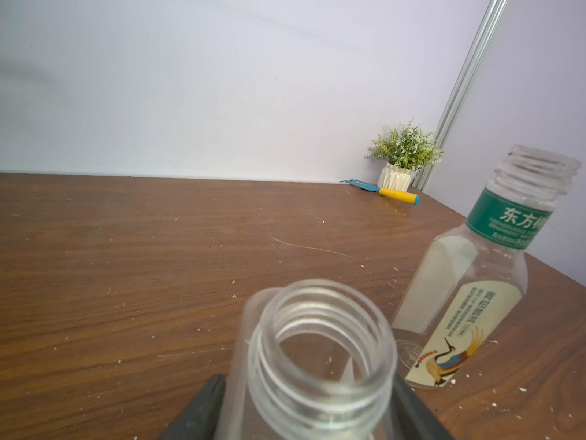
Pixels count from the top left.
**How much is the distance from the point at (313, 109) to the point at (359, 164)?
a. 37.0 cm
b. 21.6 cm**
b. 21.6 cm

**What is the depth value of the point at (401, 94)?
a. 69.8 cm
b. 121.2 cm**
a. 69.8 cm

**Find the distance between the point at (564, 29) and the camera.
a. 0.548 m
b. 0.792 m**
a. 0.548 m

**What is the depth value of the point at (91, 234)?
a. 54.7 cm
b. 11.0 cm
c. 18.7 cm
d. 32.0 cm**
d. 32.0 cm

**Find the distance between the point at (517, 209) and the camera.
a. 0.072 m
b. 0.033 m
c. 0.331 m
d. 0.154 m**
d. 0.154 m

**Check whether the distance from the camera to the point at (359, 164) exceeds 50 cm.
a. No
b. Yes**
b. Yes

